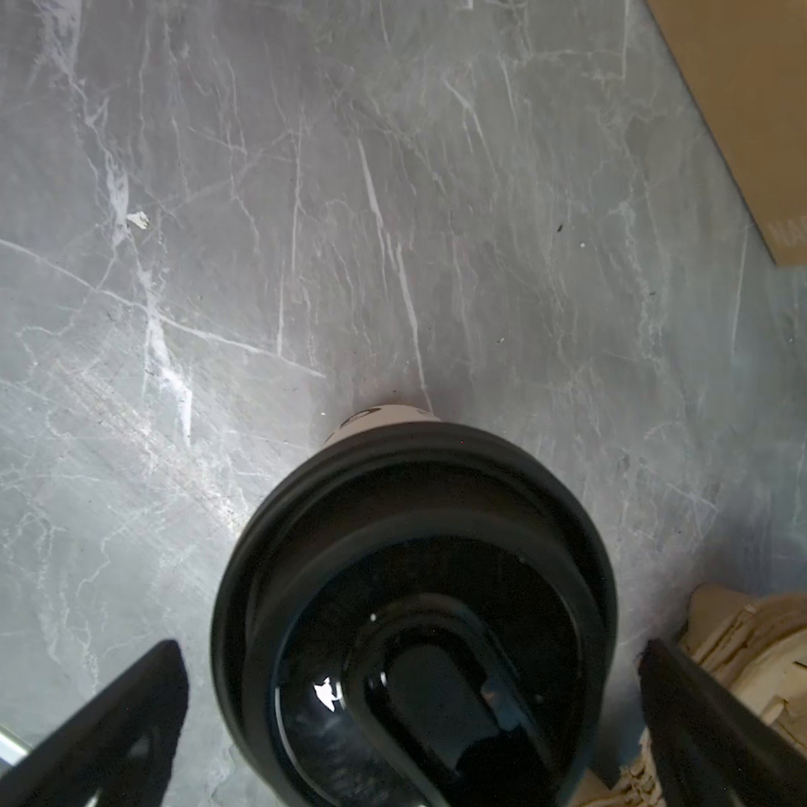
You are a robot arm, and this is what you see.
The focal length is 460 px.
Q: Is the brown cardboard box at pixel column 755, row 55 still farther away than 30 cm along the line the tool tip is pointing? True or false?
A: false
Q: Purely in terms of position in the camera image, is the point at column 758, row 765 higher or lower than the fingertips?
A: lower
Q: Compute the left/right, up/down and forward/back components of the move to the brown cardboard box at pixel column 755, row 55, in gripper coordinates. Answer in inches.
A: right by 4.8 in; up by 4.6 in; forward by 5.5 in
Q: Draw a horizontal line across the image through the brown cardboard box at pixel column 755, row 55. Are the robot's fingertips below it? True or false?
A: true
